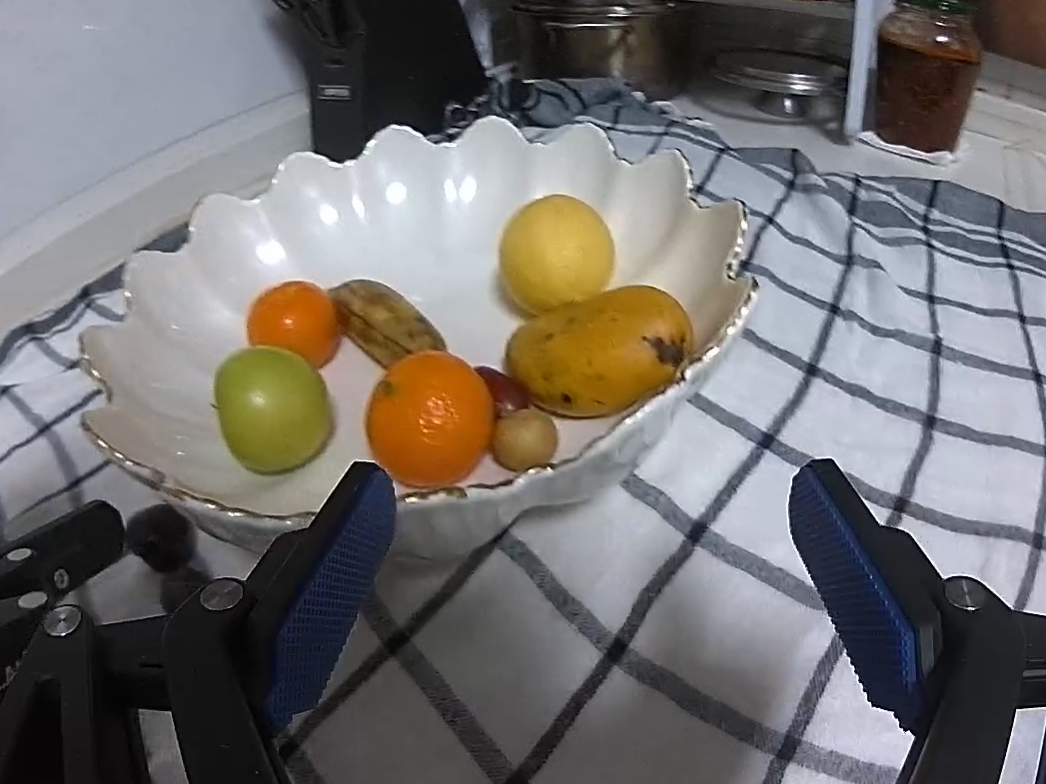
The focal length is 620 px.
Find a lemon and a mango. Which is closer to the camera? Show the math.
Lemon: at (557, 251), depth ≈ 26.6 cm
Mango: at (584, 360), depth ≈ 21.9 cm
Compare the depths: 21.9 < 26.6
Answer: mango
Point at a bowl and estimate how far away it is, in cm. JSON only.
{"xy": [413, 215], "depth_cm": 35.0}
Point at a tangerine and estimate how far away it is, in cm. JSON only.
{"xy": [430, 413], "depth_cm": 19.5}
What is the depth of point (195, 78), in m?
0.419
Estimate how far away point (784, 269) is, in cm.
34.0
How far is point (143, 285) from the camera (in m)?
0.236
